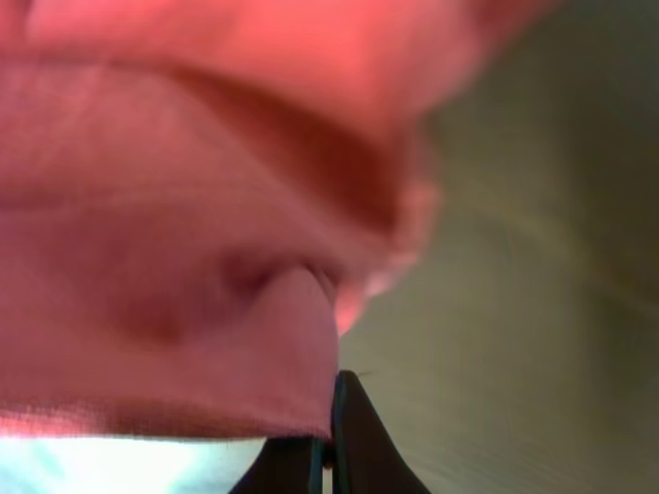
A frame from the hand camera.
<question>What's the distance from my viewpoint to pixel (501, 216)? Reply in plain English.</question>
<answer>The depth at pixel (501, 216) is 0.276m.</answer>
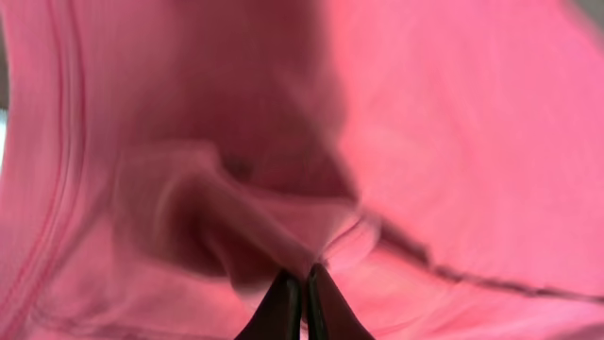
<question>What's the distance from my viewpoint to pixel (58, 207)? Reply in plain English.</question>
<answer>The depth at pixel (58, 207) is 0.119m.</answer>
